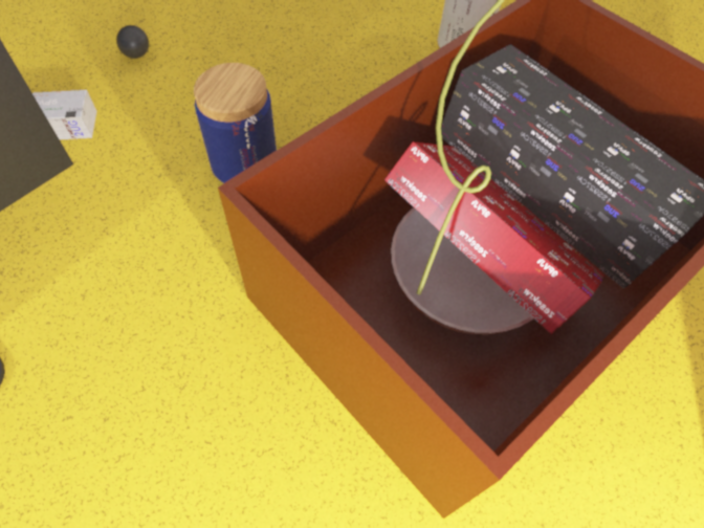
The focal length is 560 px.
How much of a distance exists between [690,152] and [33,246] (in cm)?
64.0

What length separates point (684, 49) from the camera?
0.748m

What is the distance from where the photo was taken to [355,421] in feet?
1.584

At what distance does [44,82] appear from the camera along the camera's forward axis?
0.683 m

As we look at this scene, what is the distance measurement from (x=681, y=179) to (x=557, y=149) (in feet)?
0.304

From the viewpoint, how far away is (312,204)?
19.24 inches

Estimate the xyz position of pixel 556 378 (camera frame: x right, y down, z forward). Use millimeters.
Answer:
(182, 102, 507)

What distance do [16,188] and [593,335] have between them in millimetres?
530

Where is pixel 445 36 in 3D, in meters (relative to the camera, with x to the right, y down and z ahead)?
(0.117, -0.285, 0.709)

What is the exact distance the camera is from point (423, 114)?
0.520 m

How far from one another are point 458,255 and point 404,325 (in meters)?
0.095

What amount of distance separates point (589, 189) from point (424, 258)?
0.563ft

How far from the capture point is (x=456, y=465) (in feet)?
1.125

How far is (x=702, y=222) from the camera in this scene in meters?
0.555

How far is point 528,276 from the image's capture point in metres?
0.410

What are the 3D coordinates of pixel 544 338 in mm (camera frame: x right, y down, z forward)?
(177, 69, 526)

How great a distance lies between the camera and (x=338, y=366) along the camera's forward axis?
0.421 metres
